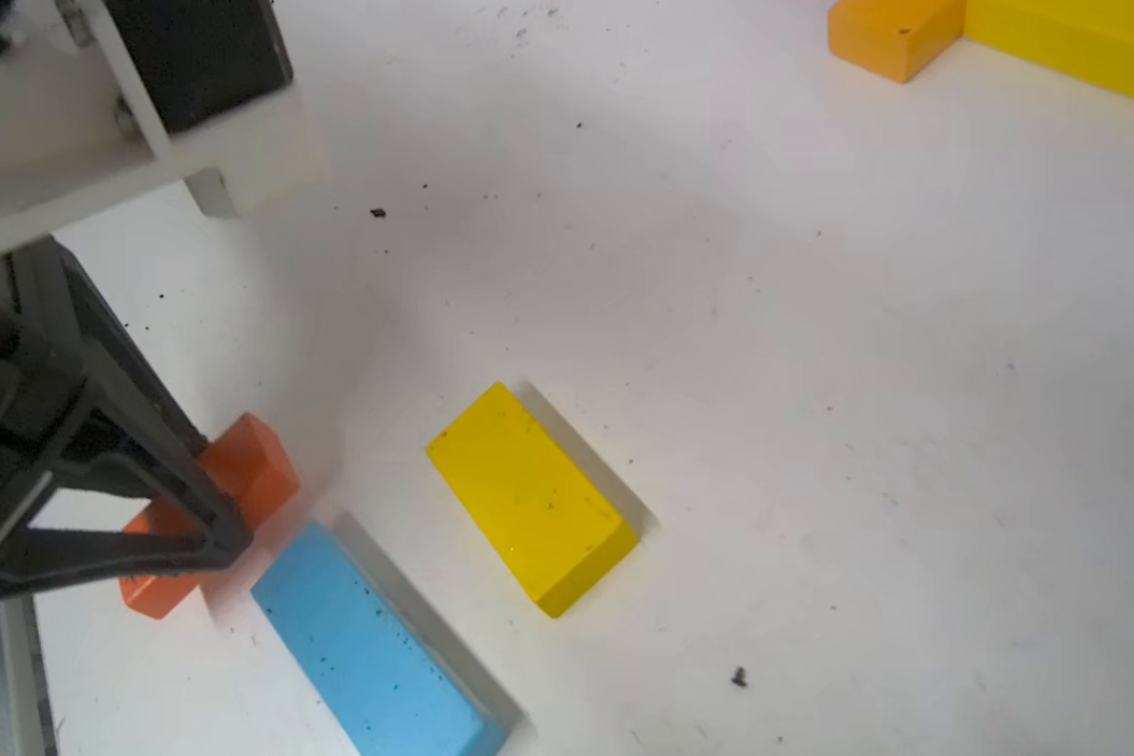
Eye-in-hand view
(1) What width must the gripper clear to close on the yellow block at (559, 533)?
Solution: 29 mm.
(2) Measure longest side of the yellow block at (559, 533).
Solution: 59 mm.
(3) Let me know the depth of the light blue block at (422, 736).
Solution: 176 mm.
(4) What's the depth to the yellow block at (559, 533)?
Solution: 183 mm.
